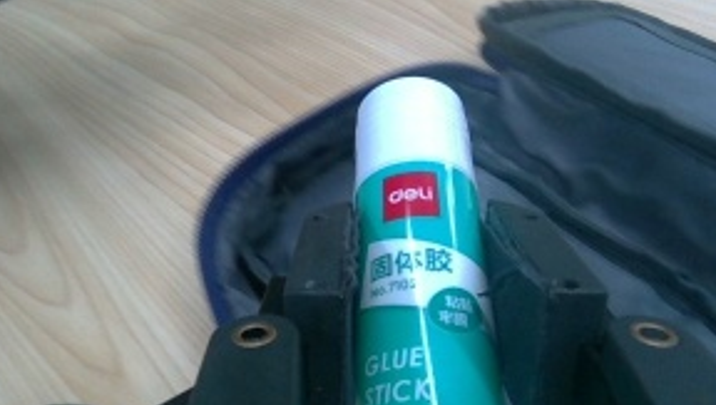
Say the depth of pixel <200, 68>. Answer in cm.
About 28.8cm.
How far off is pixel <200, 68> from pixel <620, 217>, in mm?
That's roughly 217mm.
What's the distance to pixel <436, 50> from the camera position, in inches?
Approximately 10.7in.
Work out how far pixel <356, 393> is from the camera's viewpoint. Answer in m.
That's 0.079m.
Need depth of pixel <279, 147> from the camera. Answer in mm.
Depth: 182mm.
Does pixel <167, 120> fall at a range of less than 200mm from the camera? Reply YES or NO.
NO
